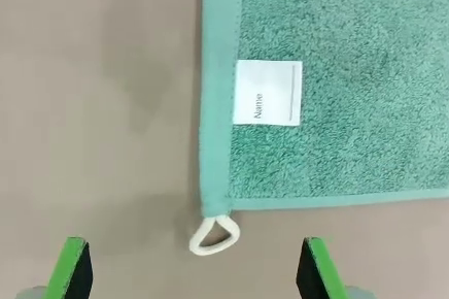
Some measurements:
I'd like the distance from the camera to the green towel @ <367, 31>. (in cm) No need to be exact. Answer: 17 cm.
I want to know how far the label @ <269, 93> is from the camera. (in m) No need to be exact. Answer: Around 0.18 m.
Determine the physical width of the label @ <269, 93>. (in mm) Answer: 33 mm, roughly.
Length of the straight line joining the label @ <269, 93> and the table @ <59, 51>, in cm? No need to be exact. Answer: That's roughly 10 cm.
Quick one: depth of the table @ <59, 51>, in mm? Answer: It's roughly 167 mm from the lens.
